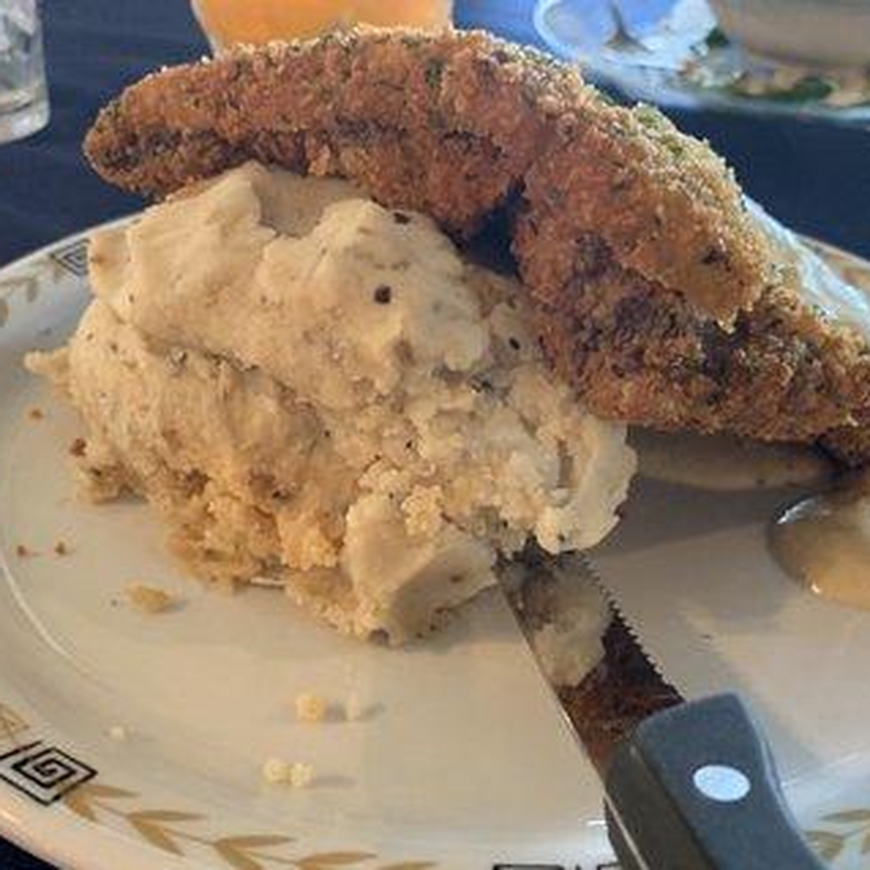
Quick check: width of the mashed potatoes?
about 11.9 cm
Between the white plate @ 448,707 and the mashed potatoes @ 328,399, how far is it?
about 7.0 cm
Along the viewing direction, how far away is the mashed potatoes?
about 42.7 cm
